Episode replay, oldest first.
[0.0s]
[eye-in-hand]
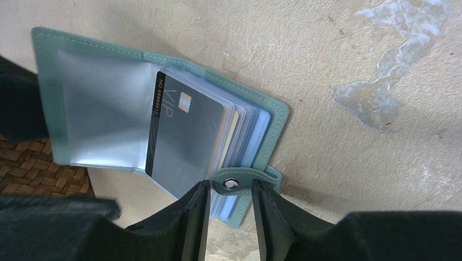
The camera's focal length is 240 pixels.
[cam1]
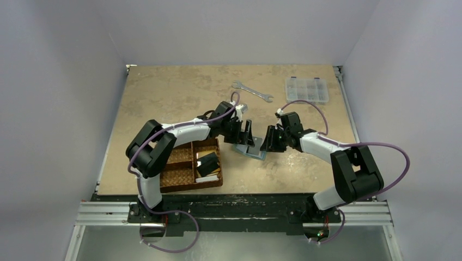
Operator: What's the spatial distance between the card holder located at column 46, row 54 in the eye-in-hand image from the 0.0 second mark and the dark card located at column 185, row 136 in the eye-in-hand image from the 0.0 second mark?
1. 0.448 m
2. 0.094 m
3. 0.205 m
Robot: 2
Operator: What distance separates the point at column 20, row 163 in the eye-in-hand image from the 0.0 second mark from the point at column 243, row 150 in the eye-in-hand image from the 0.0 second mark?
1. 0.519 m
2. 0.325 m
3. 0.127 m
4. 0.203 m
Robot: 4
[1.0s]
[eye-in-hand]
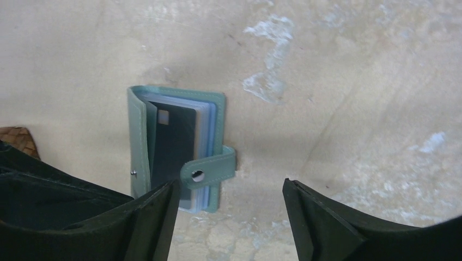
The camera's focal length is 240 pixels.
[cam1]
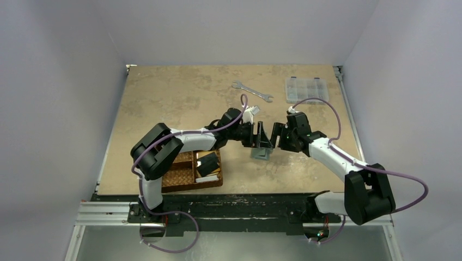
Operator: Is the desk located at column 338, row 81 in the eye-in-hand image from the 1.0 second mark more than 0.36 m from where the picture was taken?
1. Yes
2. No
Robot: 2
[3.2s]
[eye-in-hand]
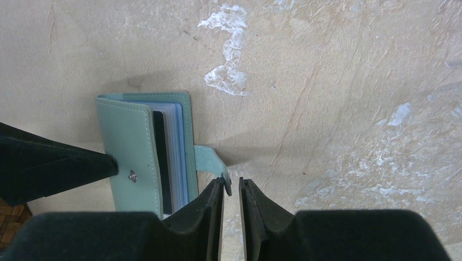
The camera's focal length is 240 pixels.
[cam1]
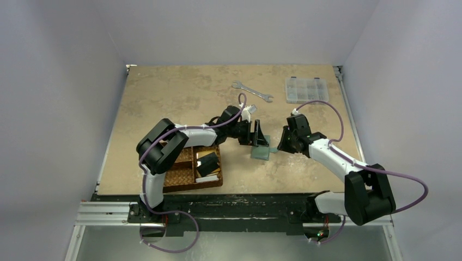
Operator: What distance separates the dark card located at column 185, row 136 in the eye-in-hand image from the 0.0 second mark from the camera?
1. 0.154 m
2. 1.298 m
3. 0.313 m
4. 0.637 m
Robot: 1
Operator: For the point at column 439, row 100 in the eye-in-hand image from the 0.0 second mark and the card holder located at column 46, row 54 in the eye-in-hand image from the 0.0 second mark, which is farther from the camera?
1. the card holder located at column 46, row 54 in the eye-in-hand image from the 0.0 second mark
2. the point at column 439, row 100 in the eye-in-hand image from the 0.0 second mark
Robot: 1
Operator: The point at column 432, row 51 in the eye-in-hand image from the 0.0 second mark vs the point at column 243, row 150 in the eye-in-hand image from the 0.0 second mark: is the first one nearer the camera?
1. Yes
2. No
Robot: 1
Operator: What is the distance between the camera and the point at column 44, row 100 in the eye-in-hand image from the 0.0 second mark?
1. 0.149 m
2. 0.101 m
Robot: 1
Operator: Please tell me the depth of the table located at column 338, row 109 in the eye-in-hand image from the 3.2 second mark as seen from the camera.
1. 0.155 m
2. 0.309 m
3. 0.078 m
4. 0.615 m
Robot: 1
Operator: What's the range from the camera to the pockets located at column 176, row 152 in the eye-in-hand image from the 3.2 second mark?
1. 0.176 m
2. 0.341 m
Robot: 1
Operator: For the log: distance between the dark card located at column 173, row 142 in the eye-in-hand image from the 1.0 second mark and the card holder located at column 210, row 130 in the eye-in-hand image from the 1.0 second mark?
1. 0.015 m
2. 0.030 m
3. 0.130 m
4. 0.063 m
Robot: 2
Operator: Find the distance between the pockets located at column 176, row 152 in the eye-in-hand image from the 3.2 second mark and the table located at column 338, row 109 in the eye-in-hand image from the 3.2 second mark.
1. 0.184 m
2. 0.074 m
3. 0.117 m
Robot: 3
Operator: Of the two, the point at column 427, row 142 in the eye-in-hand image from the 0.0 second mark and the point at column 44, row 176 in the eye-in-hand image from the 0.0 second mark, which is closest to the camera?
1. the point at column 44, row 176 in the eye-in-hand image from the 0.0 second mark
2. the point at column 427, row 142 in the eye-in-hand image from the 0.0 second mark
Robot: 2
